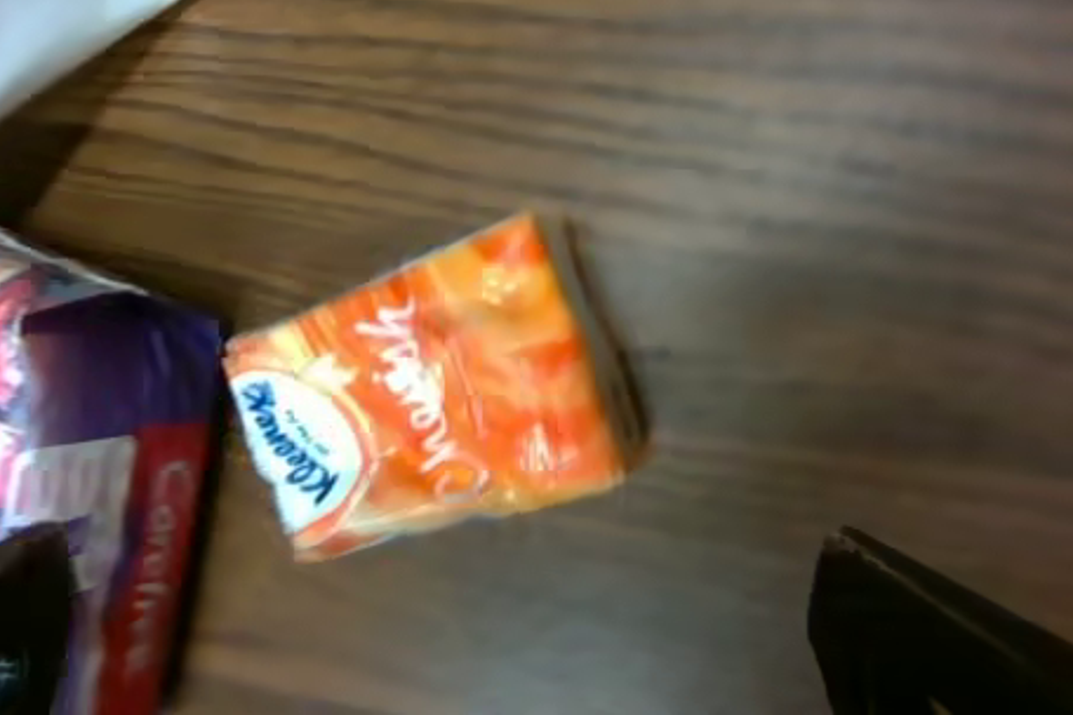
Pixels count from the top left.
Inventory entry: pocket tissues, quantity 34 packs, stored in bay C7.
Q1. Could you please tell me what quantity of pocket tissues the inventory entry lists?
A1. 34 packs.

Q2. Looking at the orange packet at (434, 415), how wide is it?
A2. 5 cm

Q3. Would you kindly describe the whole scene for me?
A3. A small orange packet labelled Kleenex lies on a dark brown wood-grain surface. To its left is part of a purple and red package labelled Carefree, and something white shows in the top left corner. Dark shapes, probably the gripper's fingers, reach in at the lower left and lower right.

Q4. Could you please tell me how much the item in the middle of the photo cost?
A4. I'm sorry, but I can't tell its price from the photo.

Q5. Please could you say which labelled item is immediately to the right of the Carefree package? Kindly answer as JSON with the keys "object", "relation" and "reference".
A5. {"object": "orange Kleenex packet", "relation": "next to, on the right of", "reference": "Carefree package"}

